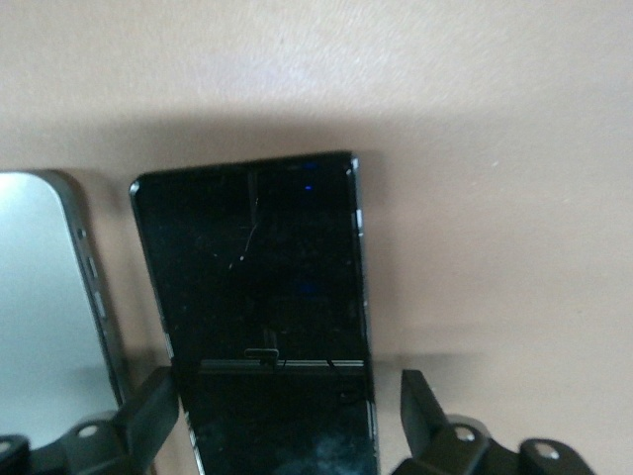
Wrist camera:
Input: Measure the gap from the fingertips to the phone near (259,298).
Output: 0.06 metres from the fingertips.
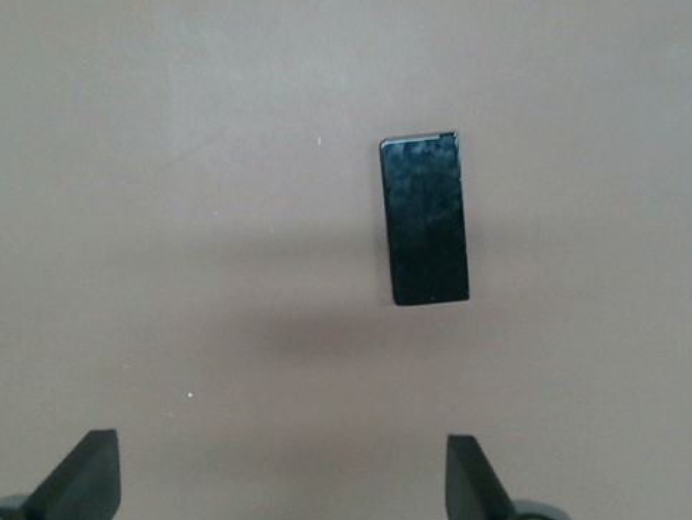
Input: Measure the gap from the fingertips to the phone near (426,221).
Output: 0.38 metres from the fingertips.
